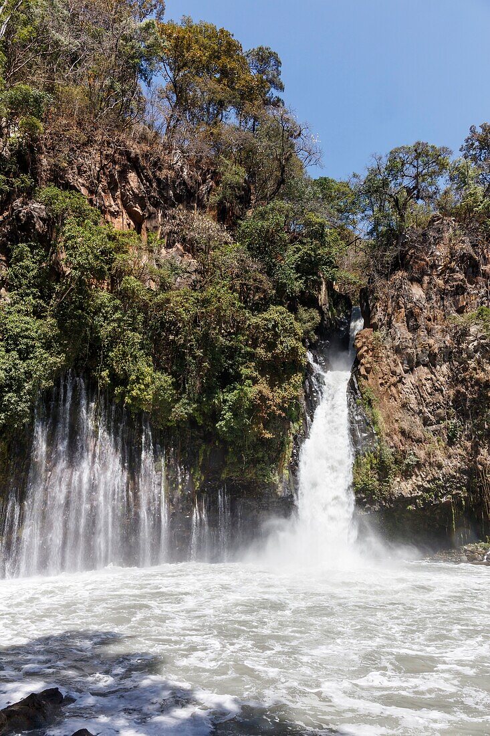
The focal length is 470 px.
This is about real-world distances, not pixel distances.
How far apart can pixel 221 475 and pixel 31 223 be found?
11198 mm

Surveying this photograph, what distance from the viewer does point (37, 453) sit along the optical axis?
14.9 metres

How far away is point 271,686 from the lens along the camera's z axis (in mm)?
6344

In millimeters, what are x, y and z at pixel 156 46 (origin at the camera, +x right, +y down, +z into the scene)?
(-4680, -17037, 24797)

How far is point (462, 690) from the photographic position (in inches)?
250

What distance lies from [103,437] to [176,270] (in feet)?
23.6

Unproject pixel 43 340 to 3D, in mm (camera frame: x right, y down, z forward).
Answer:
(-6419, -885, 14914)

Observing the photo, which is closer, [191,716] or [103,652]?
[191,716]

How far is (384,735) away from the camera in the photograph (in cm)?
507

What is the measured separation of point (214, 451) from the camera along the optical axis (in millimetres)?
17031

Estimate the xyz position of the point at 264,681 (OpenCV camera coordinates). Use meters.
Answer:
(0.27, 4.37, 6.52)

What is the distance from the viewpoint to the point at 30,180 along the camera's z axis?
17.0m

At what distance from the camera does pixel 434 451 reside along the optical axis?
57.2 ft

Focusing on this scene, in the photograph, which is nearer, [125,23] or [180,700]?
[180,700]

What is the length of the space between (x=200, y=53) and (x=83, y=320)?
2151 centimetres

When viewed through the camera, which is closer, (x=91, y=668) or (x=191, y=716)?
(x=191, y=716)

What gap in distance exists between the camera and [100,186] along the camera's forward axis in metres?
19.8

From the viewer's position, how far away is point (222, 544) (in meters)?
16.8

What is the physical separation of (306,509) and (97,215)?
1324 cm

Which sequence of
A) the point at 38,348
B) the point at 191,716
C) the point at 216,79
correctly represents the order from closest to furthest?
the point at 191,716 < the point at 38,348 < the point at 216,79

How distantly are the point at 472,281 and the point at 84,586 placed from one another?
18853 millimetres

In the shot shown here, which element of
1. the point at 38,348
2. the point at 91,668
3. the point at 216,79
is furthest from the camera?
the point at 216,79

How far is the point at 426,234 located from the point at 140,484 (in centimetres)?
1689
